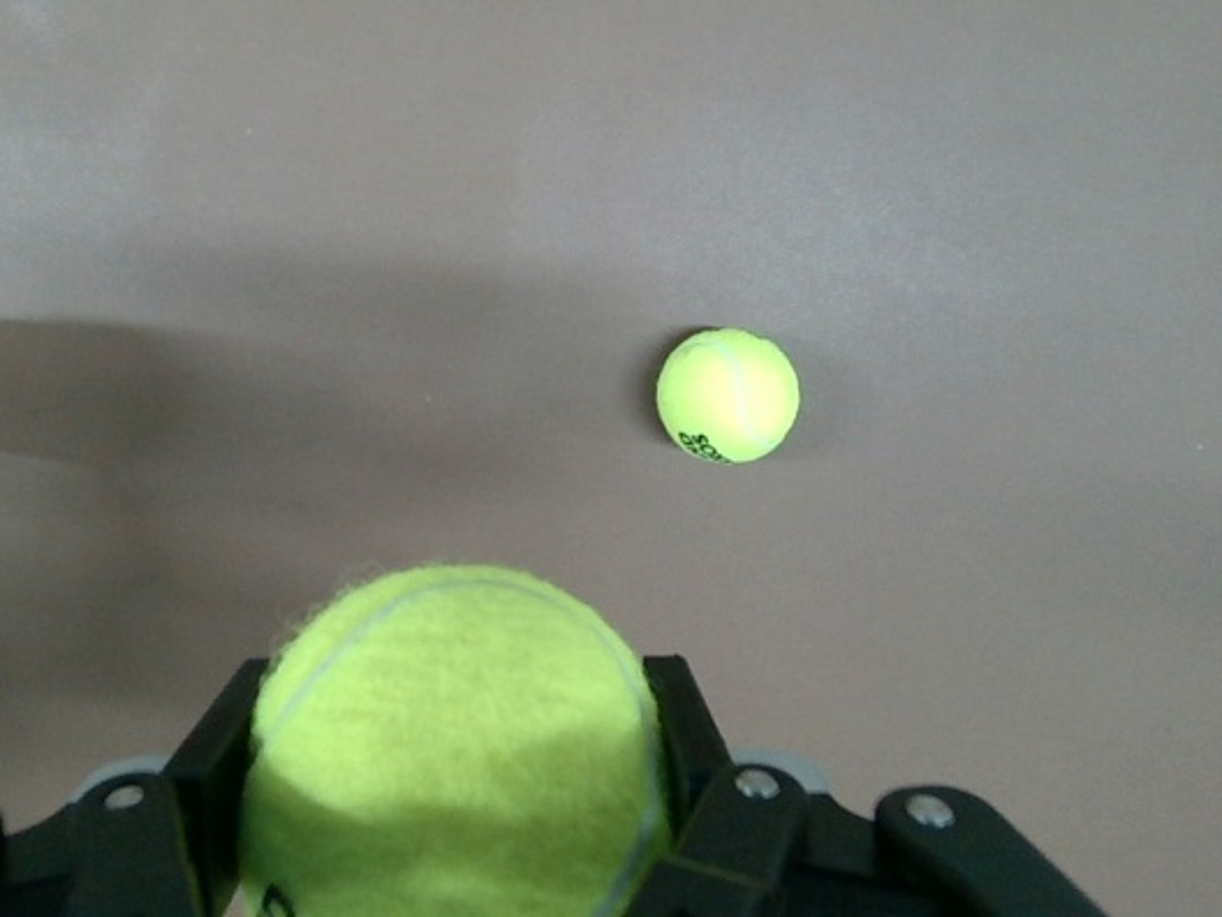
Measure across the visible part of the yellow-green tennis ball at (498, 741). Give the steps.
Actual size ≈ 5.9 cm
Edges: (253, 741), (658, 741)
Size in pixels = 658 - 253 = 405 px
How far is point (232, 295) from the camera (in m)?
0.498
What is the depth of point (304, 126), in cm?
48.3
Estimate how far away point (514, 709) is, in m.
0.121
